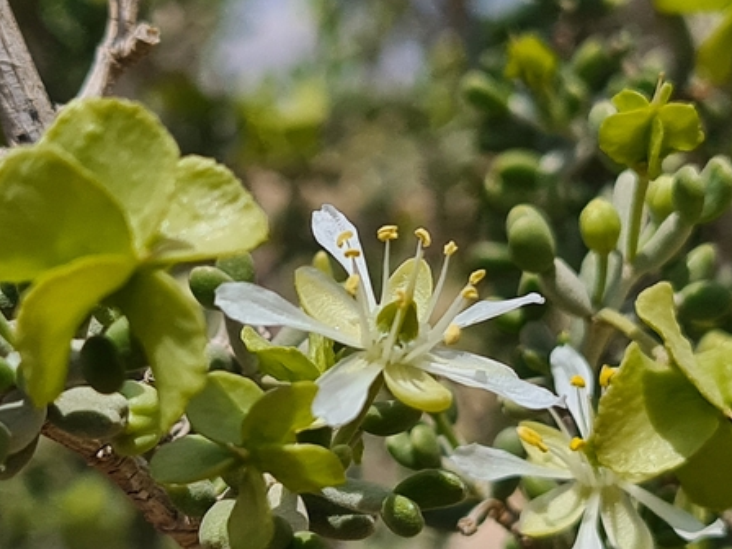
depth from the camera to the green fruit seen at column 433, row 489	0.109 metres.
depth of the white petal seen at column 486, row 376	0.108 metres.
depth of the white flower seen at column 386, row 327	0.110 metres.
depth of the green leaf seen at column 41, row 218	0.090 metres.
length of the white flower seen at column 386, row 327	0.026 metres.
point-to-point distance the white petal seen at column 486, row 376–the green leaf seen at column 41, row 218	0.035 metres.
